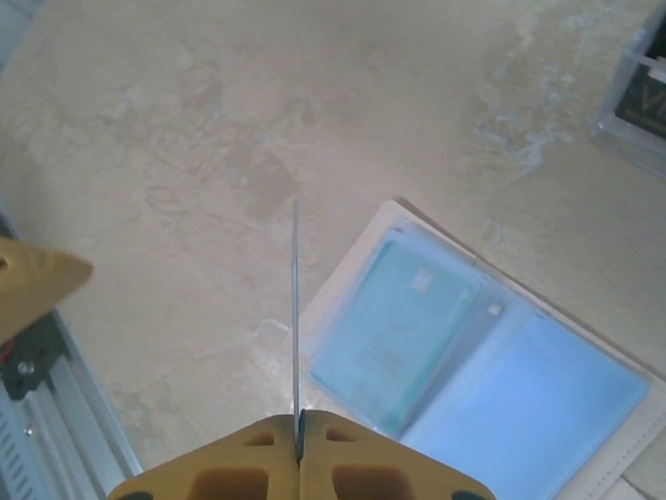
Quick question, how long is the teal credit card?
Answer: Around 9.5 cm
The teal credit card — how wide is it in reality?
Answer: Around 5.9 cm
